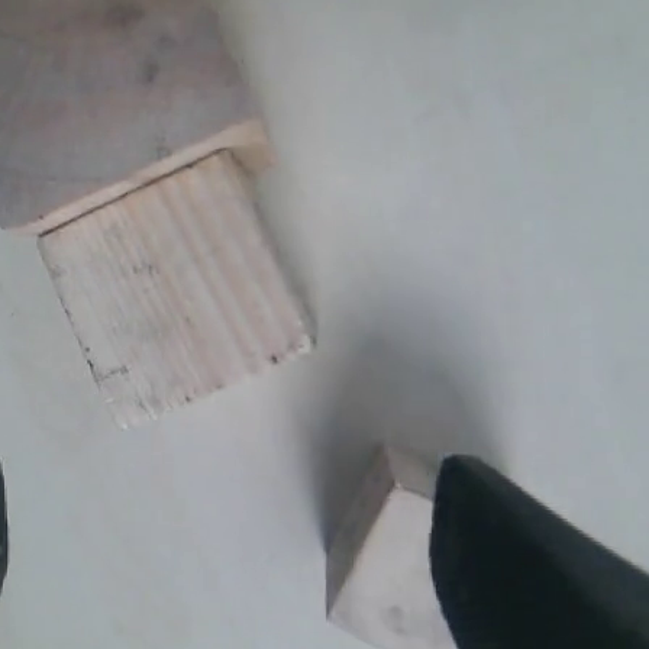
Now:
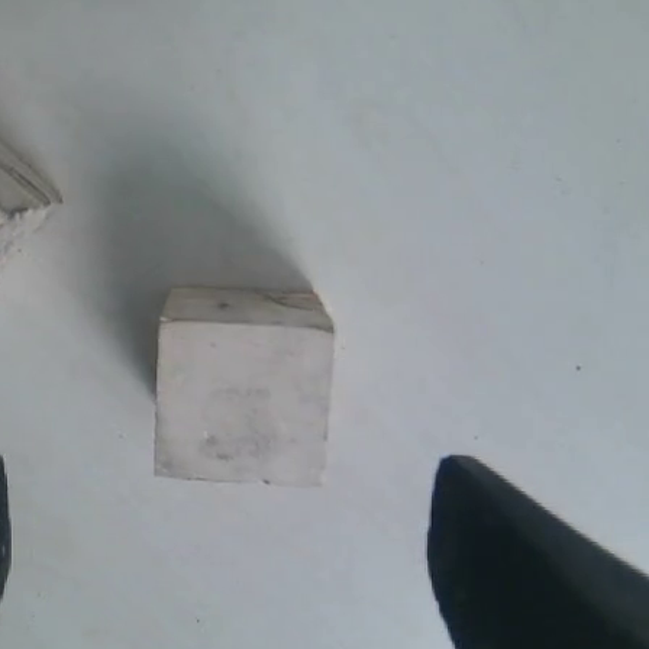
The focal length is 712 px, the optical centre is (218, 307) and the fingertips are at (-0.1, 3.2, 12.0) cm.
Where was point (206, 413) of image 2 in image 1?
[401, 585]
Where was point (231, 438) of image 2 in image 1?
[413, 616]
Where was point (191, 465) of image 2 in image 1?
[369, 628]
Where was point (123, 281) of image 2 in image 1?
[338, 421]
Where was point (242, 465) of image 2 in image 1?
[414, 646]
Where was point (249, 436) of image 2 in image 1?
[431, 622]
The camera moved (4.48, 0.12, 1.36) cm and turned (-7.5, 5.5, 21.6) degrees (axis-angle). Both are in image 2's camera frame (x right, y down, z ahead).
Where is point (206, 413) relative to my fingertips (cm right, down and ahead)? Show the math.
In image 1: (401, 585)
Lens distortion: small
Corrected for the turn = (401, 585) rotated by (7.5, -5.5, -21.6) degrees = (393, 411)
Disparity in x = 393 - 206 = 187 px
Pixels from centre = 393 - 218 = 175 px
Depth = (focal length * move right - pixels from centre * move ahead) / disparity = (712 * 4.48 - 175 * 1.36) / 187 = (3189.76 - 238) / 187 = 2951.76 / 187 = 15.8 cm
Right of the camera = (x - centre x) * depth / focal length = (206 - 218) * 15.8 / 712 = -0.3 cm
Down from the camera = (y - centre y) * depth / focal length = (413 - 307) * 15.8 / 712 = 2.4 cm
Offset = (right, down, depth) - fingertips = (-0.3, 2.4, 15.8) - (-0.1, 3.2, 12.0) = (-0.2, -0.8, 3.8) cm
Is that point where the fingertips would close? no
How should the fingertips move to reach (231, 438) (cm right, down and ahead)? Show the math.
In image 1: (413, 616)
Lens distortion: small
Corrected for the turn = (413, 616) rotated by (7.5, -5.5, -21.6) degrees = (413, 433)
Disparity in x = 413 - 231 = 182 px
Pixels from centre = 413 - 218 = 195 px
Depth = (focal length * move right - pixels from centre * move ahead) / disparity = (712 * 4.48 - 195 * 1.36) / 182 = (3189.76 - 265.2) / 182 = 2924.56 / 182 = 16.1 cm
Right of the camera = (x - centre x) * depth / focal length = (231 - 218) * 16.1 / 712 = 0.3 cm
Down from the camera = (y - centre y) * depth / focal length = (438 - 307) * 16.1 / 712 = 3.0 cm
Offset = (right, down, depth) - fingertips = (0.3, 3.0, 16.1) - (-0.1, 3.2, 12.0) = (0.4, -0.2, 4.1) cm
Is that point where the fingertips would close? no
